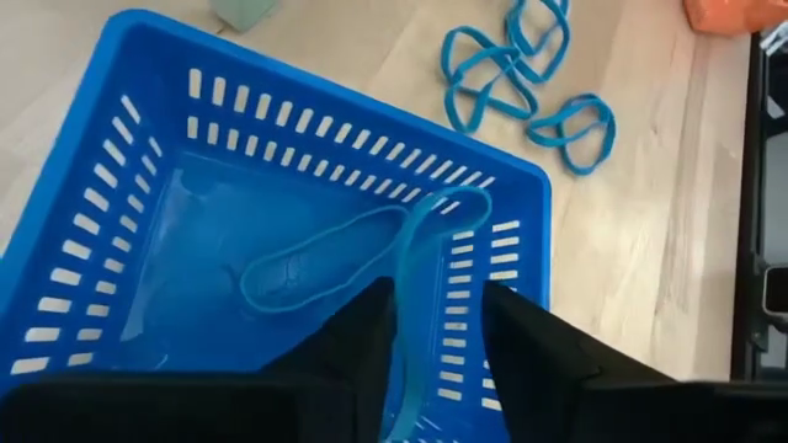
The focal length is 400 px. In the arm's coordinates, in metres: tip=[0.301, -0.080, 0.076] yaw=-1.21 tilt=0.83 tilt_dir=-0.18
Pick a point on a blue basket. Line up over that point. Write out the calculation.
Blue basket: at (223, 154)
Spot straight below the gripper: (335, 321)
Offset right in the image ~ -0.055 m
Offset up in the image ~ 0.062 m
Image right, in the arm's axes = (cos(yaw), sin(yaw)) = (cos(-1.21), sin(-1.21)) = (0.353, -0.936)
Image up, in the arm's axes = (-sin(yaw), cos(yaw)) = (0.936, 0.353)
Move = offset right * image right + offset up * image up = -0.055 * (0.353, -0.936) + 0.062 * (0.936, 0.353) = (0.039, 0.073) m
Target = tip + move = (0.301, -0.080) + (0.039, 0.073) = (0.340, -0.007) m
Length of the move = sqrt(0.039**2 + 0.073**2) = 0.083 m
Lined up to begin with (within 0.02 m)? 0.083 >= 0.02, so no
